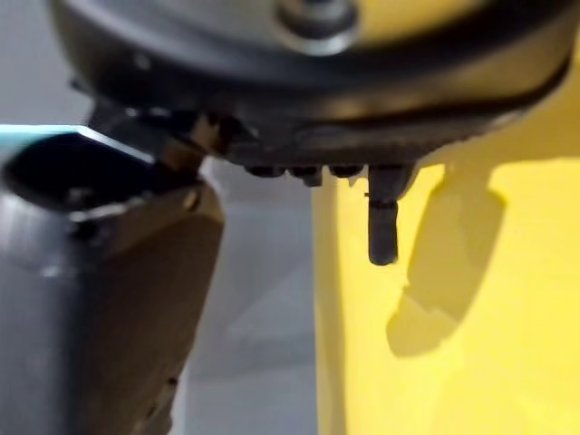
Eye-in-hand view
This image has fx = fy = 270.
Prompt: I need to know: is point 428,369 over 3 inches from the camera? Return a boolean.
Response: true

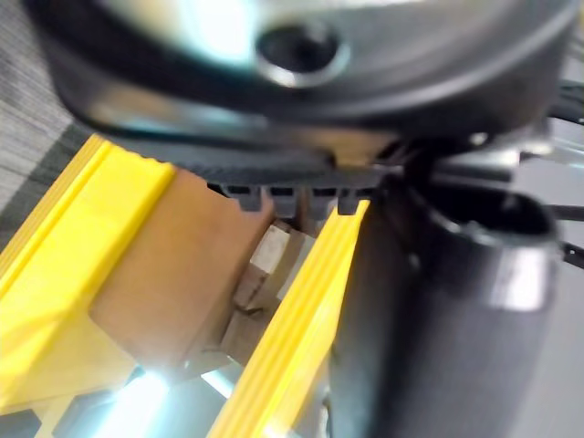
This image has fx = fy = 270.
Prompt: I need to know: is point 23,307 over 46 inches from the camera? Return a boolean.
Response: false

